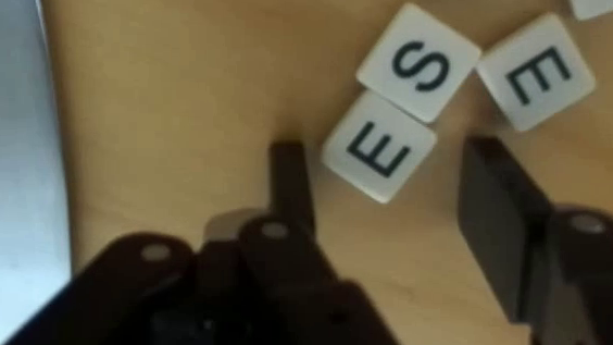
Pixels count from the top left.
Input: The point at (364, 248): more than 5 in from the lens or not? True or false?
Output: True
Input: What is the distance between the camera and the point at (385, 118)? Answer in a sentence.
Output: The camera is separated from the point at (385, 118) by 16.3 cm.
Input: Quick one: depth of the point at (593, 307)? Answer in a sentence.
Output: The distance from the camera to the point at (593, 307) is 10.4 cm.
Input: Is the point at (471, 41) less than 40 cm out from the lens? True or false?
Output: True
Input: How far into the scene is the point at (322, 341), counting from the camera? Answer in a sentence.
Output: The distance from the camera to the point at (322, 341) is 9.5 cm.
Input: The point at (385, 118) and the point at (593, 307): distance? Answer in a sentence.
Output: As the crow flies, the point at (385, 118) to the point at (593, 307) is 6.9 cm.
